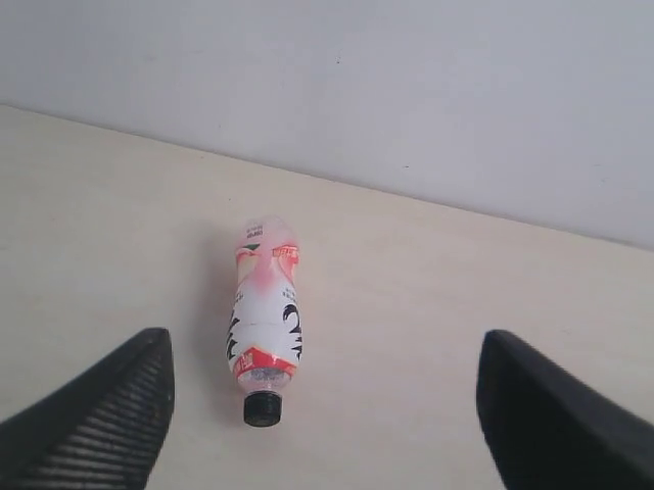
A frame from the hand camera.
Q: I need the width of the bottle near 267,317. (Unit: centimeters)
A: Roughly 6 cm
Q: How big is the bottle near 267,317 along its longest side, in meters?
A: Roughly 0.20 m
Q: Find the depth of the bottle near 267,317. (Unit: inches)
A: Roughly 17 in
